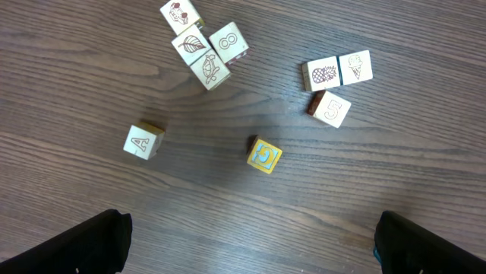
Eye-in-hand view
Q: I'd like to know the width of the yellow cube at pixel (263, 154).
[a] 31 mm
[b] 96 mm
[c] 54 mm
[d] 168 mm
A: [a]
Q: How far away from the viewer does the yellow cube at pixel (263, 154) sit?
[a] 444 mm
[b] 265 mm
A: [b]
